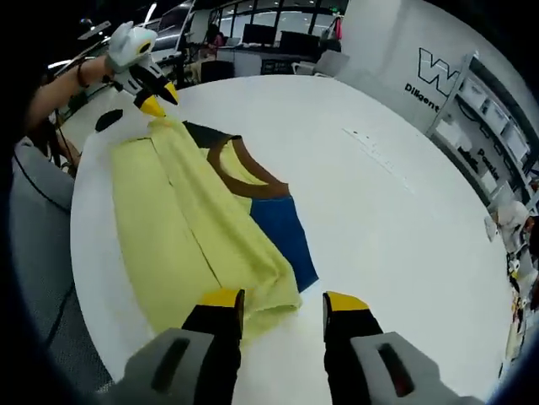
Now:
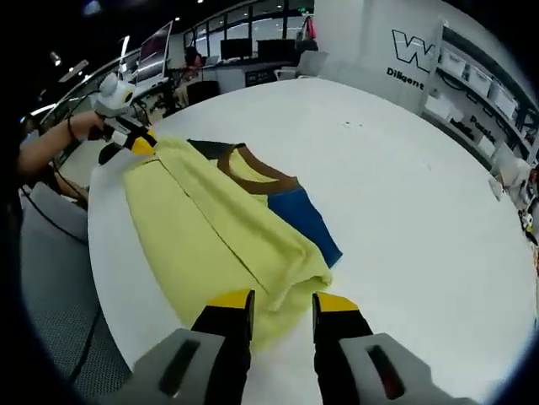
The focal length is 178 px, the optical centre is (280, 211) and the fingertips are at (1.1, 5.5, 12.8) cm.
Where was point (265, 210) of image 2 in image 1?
[246, 217]
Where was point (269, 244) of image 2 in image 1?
[243, 256]
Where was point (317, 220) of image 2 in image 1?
[299, 237]
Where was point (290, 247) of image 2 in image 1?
[264, 264]
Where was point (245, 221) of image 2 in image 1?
[223, 225]
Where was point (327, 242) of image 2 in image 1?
[304, 263]
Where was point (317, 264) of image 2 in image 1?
[289, 287]
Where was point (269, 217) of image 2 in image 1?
[249, 225]
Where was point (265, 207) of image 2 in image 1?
[247, 213]
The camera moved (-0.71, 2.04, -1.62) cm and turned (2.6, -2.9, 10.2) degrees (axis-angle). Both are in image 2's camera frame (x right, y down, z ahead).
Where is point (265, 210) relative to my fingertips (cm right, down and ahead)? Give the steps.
In image 1: (246, 217)
Lens distortion: small
With the camera's turn undone = (246, 217) rotated by (-2.6, 2.9, -10.2) degrees = (257, 230)
Parallax in y = 230 − 210 = 20 px
Pixels from centre = 230 − 211 = 19 px
Depth = (focal length × move down − pixels from centre × move ahead) ÷ parallax = (178 × 2.04 − 19 × (-1.62)) ÷ 20 = (363.12 − (-30.78)) ÷ 20 = 393.9 ÷ 20 = 19.7 cm
Right of the camera = (x − centre x) × depth ÷ focal length = (265 − 280) × 19.7 ÷ 178 = -1.7 cm
Down from the camera = (y − centre y) × depth ÷ focal length = (210 − 211) × 19.7 ÷ 178 = -0.1 cm
From the fingertips = (right, down, depth) − fingertips = (-1.7, -0.1, 19.7) − (1.1, 5.5, 12.8) = (-2.8, -5.6, 6.9) cm
Between the fingers? no
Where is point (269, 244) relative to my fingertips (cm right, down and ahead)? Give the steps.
In image 1: (243, 256)
Lens distortion: small
With the camera's turn undone = (243, 256) rotated by (-2.6, 2.9, -10.2) degrees = (261, 269)
Parallax in y = 269 − 244 = 25 px
Pixels from centre = 269 − 211 = 58 px
Depth = (focal length × move down − pixels from centre × move ahead) ÷ parallax = (178 × 2.04 − 58 × (-1.62)) ÷ 25 = (363.12 − (-93.96)) ÷ 25 = 457.08 ÷ 25 = 18.3 cm
Right of the camera = (x − centre x) × depth ÷ focal length = (269 − 280) × 18.3 ÷ 178 = -1.1 cm
Down from the camera = (y − centre y) × depth ÷ focal length = (244 − 211) × 18.3 ÷ 178 = 3.4 cm
From the fingertips = (right, down, depth) − fingertips = (-1.1, 3.4, 18.3) − (1.1, 5.5, 12.8) = (-2.2, -2.1, 5.5) cm
Between the fingers? no
